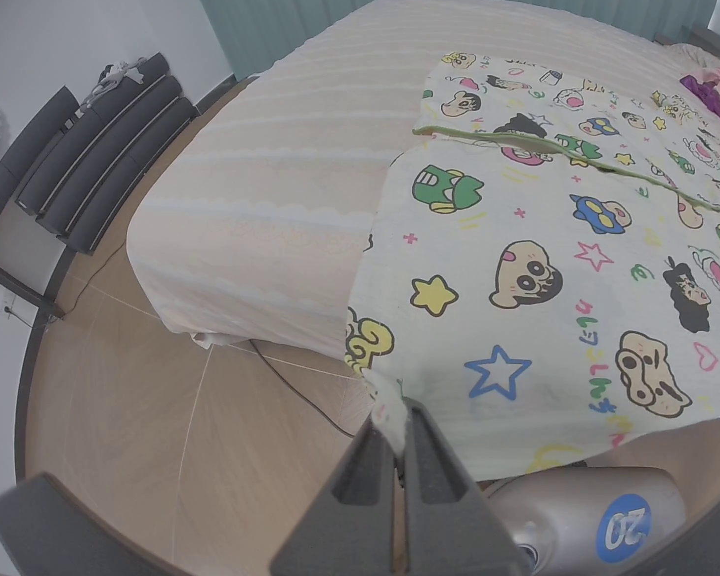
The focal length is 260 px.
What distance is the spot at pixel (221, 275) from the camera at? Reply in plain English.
The spot at pixel (221, 275) has a depth from the camera of 22.3 cm.
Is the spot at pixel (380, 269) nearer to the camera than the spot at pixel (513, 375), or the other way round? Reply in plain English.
Weighing the spot at pixel (513, 375) against the spot at pixel (380, 269) for camera distance, the nearer is the spot at pixel (513, 375).
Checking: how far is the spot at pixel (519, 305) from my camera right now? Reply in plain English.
Measured from the camera, the spot at pixel (519, 305) is 10.6 cm away.
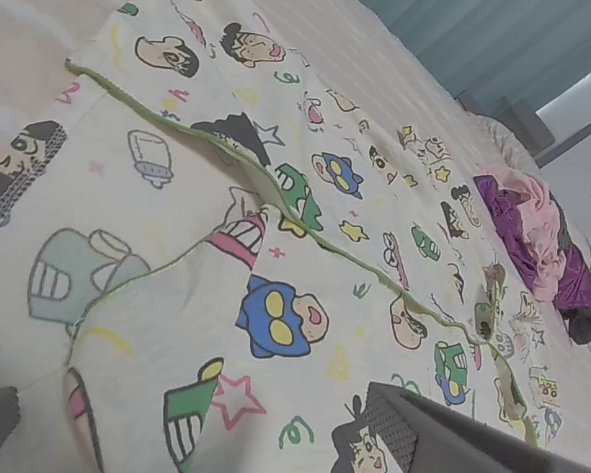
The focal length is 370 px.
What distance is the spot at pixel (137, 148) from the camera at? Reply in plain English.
The spot at pixel (137, 148) has a depth from the camera of 16.0 cm.
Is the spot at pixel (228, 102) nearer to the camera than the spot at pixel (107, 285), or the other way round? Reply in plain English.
Weighing the spot at pixel (107, 285) against the spot at pixel (228, 102) for camera distance, the nearer is the spot at pixel (107, 285).
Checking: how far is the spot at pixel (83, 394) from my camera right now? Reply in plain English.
Measured from the camera, the spot at pixel (83, 394) is 9.5 cm away.
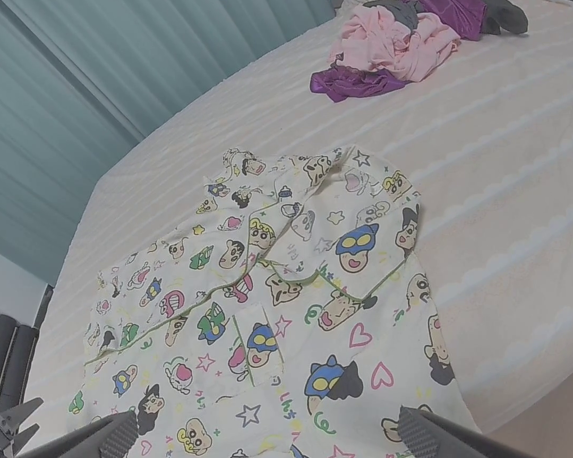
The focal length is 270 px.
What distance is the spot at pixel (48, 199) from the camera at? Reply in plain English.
The spot at pixel (48, 199) has a depth from the camera of 156.6 cm.
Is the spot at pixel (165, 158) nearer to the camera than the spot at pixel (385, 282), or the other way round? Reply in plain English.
Weighing the spot at pixel (385, 282) against the spot at pixel (165, 158) for camera distance, the nearer is the spot at pixel (385, 282).
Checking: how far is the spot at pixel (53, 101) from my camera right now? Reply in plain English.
Measured from the camera, the spot at pixel (53, 101) is 123.9 cm away.
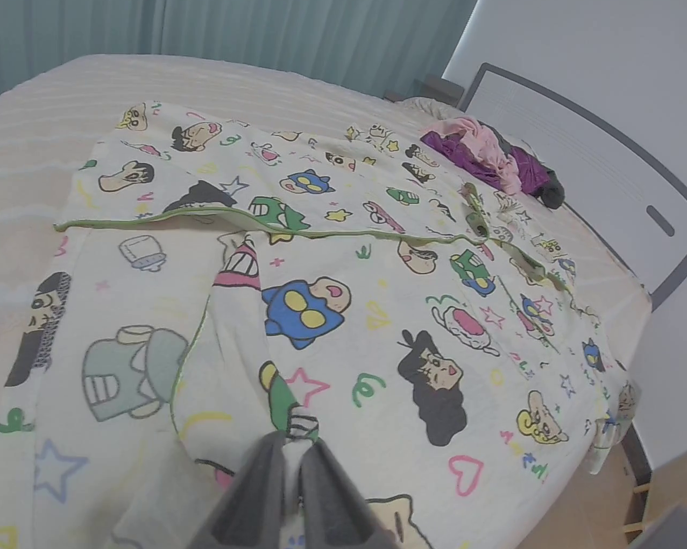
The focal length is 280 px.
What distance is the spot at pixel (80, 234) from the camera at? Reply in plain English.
The spot at pixel (80, 234) has a depth from the camera of 12.0 cm.
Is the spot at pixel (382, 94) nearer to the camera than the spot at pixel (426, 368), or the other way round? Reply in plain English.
Weighing the spot at pixel (426, 368) against the spot at pixel (382, 94) for camera distance, the nearer is the spot at pixel (426, 368).
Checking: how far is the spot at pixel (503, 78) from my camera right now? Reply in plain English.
Measured from the camera, the spot at pixel (503, 78) is 135.1 cm away.
